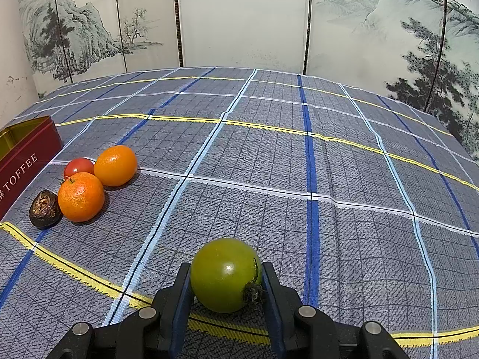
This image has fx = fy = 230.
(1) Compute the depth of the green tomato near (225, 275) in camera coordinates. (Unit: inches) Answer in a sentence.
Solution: In this image, the depth of the green tomato near (225, 275) is roughly 3.6in.
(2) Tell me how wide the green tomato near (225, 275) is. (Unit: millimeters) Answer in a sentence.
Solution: The green tomato near (225, 275) is roughly 32mm across.
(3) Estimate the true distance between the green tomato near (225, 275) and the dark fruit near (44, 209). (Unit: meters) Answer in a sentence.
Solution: Taking depth into account, the green tomato near (225, 275) and the dark fruit near (44, 209) are 0.160m apart.
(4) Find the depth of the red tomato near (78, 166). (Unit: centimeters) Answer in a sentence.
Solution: The range from the camera to the red tomato near (78, 166) is 16.7cm.
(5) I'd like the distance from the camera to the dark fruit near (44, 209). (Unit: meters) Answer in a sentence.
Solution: The estimated depth of the dark fruit near (44, 209) from the camera is 0.144m.
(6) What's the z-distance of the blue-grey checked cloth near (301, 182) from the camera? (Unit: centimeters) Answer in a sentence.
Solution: The blue-grey checked cloth near (301, 182) sits 18.0cm from the camera.
